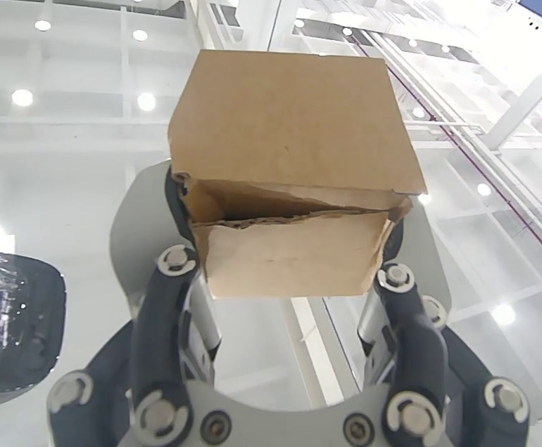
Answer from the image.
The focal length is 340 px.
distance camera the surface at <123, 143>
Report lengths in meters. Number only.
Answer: 6.53
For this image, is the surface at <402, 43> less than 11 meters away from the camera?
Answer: yes
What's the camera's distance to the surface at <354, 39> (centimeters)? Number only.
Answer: 817
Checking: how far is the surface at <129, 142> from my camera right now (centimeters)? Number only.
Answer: 659
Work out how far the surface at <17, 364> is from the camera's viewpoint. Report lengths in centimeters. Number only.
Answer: 34
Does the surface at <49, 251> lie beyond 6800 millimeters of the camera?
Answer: no
